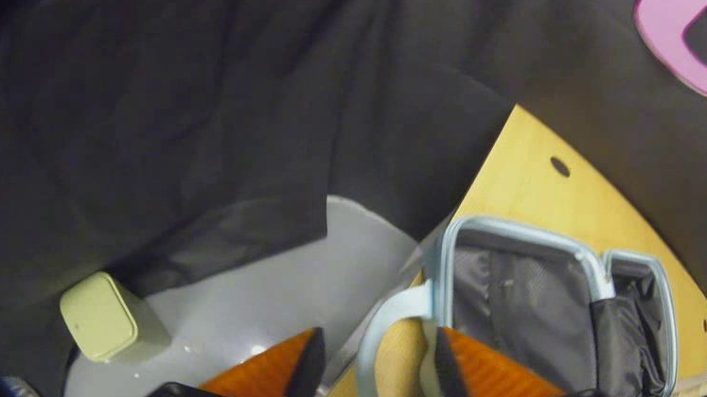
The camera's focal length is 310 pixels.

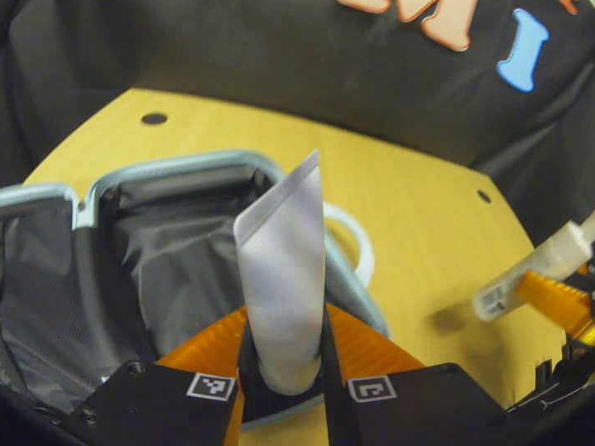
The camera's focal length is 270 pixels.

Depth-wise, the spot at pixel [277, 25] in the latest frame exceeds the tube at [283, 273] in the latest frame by 0.272m.
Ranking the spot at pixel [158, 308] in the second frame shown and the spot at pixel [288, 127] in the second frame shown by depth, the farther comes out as the spot at pixel [288, 127] in the second frame shown.
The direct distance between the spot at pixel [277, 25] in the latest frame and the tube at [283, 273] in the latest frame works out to 0.519m.
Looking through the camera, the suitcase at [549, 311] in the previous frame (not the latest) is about 0.226m away.
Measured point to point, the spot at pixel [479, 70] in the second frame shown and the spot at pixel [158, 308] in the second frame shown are 0.804m apart.
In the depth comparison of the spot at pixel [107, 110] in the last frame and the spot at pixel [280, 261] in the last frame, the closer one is the spot at pixel [280, 261] in the last frame.
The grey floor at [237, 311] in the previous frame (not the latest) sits 0.772m from the camera.
